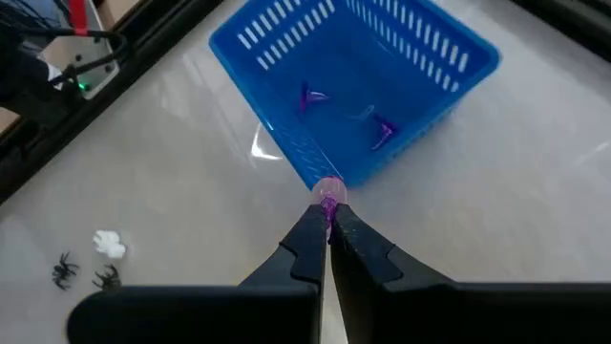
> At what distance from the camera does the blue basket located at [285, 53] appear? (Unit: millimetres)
255mm
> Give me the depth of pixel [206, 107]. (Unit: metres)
0.28m
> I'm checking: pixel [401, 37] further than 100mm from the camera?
yep
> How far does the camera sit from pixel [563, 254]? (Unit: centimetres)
16cm
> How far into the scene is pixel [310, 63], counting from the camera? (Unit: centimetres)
25cm
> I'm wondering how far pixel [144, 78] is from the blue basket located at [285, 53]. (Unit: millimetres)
172mm
